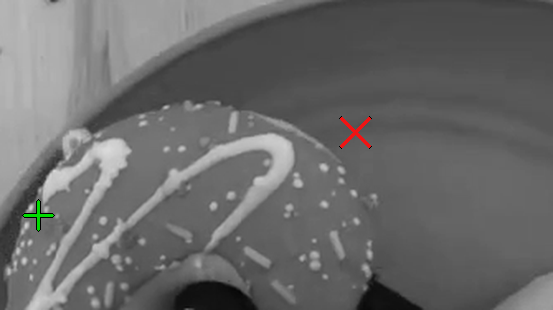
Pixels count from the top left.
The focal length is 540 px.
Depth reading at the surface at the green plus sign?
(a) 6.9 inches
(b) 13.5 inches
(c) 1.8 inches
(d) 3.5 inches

(d)

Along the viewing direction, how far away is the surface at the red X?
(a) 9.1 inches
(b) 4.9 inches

(b)

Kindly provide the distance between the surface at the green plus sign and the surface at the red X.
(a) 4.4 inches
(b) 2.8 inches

(b)

